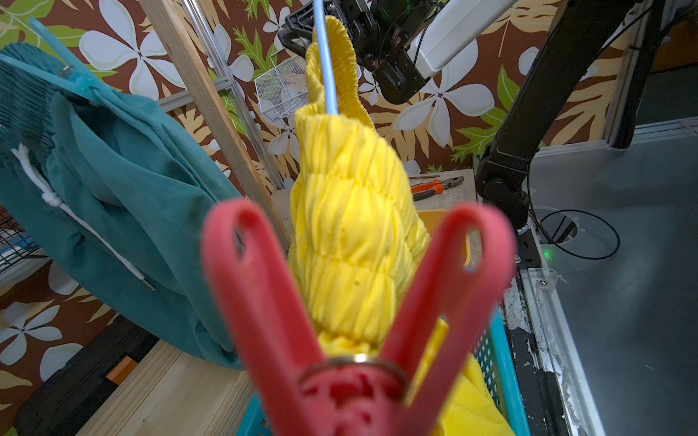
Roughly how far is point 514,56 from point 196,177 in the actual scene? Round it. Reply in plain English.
Around 69 cm.

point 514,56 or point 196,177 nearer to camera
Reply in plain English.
Point 196,177 is closest.

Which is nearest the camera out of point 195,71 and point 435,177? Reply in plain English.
Closer: point 195,71

